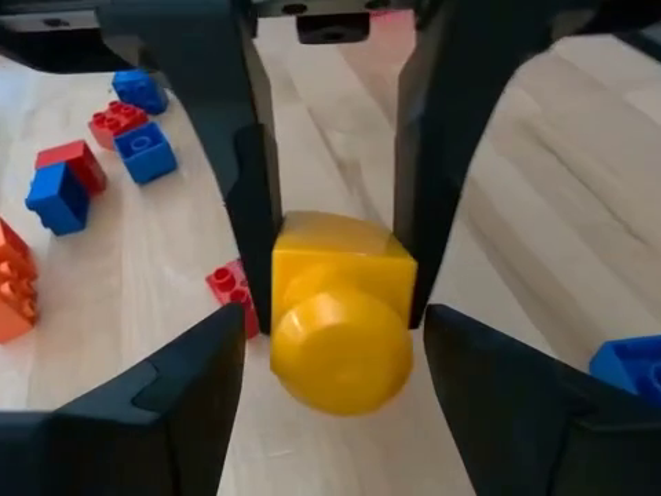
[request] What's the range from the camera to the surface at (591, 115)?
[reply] around 29.1 cm
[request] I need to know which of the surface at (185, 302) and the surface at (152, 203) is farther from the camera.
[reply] the surface at (152, 203)
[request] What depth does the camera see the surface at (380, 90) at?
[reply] around 33.5 cm
